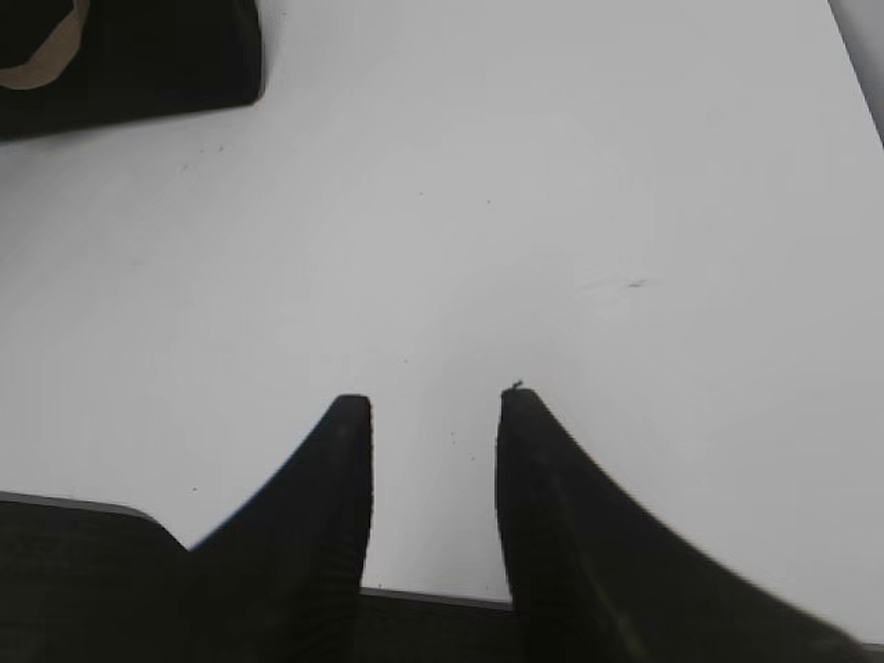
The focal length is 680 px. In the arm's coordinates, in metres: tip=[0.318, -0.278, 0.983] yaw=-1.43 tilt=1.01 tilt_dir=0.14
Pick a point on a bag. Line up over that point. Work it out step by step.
Bag: pixel (123, 57)
Going straight down, the gripper lands at: (426, 633)
Error right in the picture ≈ -0.188 m
Error up in the picture ≈ 0.322 m
Picture right, in the arm's axes = (cos(yaw), sin(yaw)) = (cos(-1.43), sin(-1.43)) = (0.140, -0.990)
Picture up, in the arm's axes = (-sin(yaw), cos(yaw)) = (0.990, 0.140)
Move = error right * picture right + error up * picture up = -0.188 * (0.140, -0.990) + 0.322 * (0.990, 0.140) = (0.292, 0.231) m
Target = tip + move = (0.318, -0.278) + (0.292, 0.231) = (0.610, -0.047) m
Distance to move = sqrt(0.292^2 + 0.231^2) = 0.372 m
Lined up to begin with (within 0.02 m)? 0.372 >= 0.02, so no
